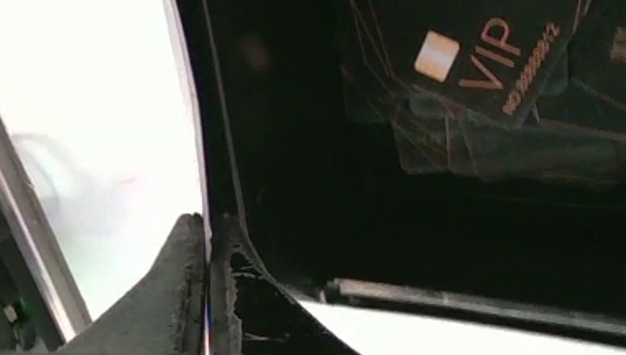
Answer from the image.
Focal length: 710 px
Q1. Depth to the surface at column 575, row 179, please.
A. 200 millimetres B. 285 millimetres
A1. A

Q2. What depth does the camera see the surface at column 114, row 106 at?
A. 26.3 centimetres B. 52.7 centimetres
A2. A

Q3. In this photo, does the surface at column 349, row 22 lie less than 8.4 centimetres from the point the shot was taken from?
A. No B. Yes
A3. A

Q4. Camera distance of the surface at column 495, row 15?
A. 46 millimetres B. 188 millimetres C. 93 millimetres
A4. B

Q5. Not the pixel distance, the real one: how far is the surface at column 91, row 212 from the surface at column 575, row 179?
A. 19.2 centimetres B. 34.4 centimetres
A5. A

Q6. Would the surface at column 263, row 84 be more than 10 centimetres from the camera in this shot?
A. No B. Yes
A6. B

